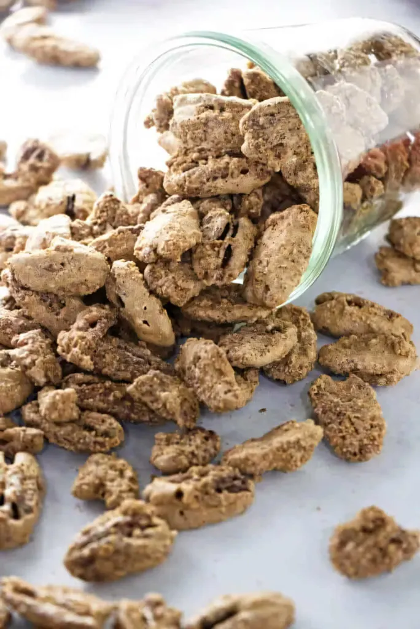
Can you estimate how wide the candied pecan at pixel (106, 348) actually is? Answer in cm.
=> 1.9 centimetres
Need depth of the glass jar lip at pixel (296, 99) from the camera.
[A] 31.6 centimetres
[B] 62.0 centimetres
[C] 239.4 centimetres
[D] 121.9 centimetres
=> [A] 31.6 centimetres
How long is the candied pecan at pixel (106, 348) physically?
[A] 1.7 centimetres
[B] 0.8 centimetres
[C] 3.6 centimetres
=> [C] 3.6 centimetres
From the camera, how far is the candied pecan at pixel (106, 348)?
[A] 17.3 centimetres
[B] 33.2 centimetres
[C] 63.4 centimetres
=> [B] 33.2 centimetres
